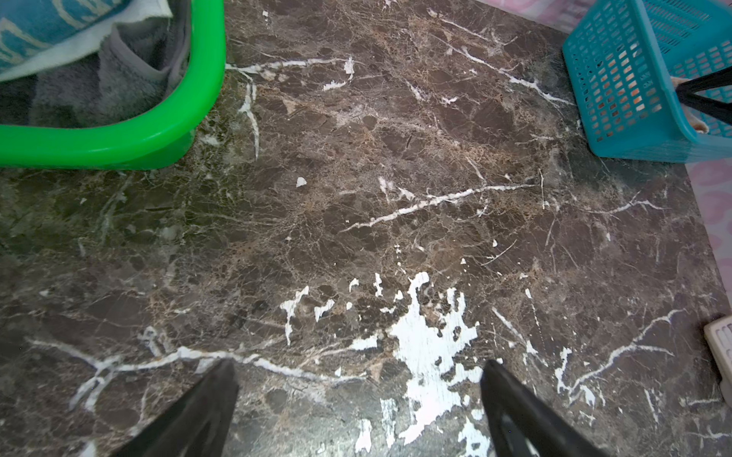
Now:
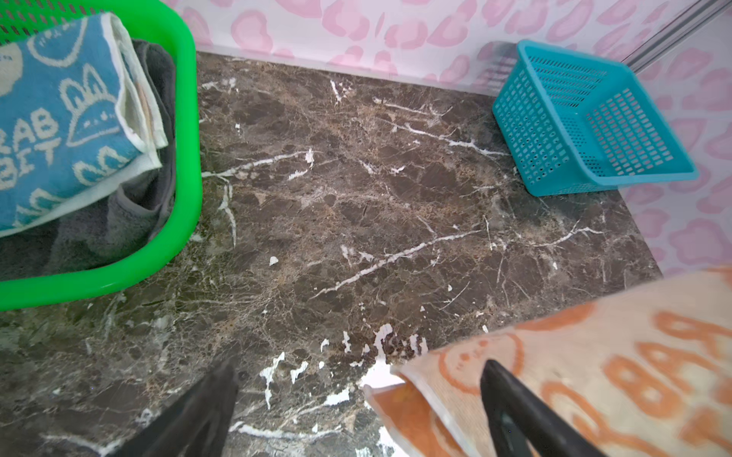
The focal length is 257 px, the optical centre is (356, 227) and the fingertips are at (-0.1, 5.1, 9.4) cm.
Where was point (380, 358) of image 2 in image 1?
[413, 308]
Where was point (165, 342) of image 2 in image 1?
[172, 255]
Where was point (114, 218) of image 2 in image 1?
[108, 75]
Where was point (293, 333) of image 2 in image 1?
[320, 267]
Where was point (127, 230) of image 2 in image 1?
[125, 95]
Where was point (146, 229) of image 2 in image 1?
[150, 99]
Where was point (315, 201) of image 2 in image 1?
[352, 121]
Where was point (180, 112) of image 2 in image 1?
out of view
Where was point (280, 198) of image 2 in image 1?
[312, 110]
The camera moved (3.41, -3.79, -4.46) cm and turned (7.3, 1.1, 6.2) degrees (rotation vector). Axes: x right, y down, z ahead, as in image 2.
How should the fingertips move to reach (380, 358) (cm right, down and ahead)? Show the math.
Match in image 1: (413, 308)
Lens distortion: small
Without the rotation = (413, 308) rotated by (-7.3, -1.1, -6.2) degrees = (421, 338)
Disparity in x = 421 - 380 = 41 px
Pixels from centre = 421 - 356 = 65 px
Depth = (focal length * move right - pixels from centre * move ahead) / disparity = (257 * 3.41 - 65 * (-4.46)) / 41 = (876.37 - (-289.9)) / 41 = 1166.27 / 41 = 28.4 cm
Right of the camera: about 2.7 cm
Down from the camera: about 13.6 cm
Offset = (right, down, depth) - fingertips = (2.7, 13.6, 28.4) - (-0.1, 5.1, 9.4) = (2.8, 8.5, 19.0) cm
Would closing now pinch that exact spot? no
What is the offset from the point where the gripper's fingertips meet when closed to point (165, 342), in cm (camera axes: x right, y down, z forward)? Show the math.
Match in image 1: (172, 255)
Lens distortion: small, but non-square pixels can throw off triangulation
Depth by eye: about 23.3 cm
Right of the camera: about -17.4 cm
Down from the camera: about 9.7 cm
Offset = (right, down, depth) - fingertips = (-17.4, 9.7, 23.3) - (-0.1, 5.1, 9.4) = (-17.3, 4.6, 13.9) cm
Would closing now pinch that exact spot? no
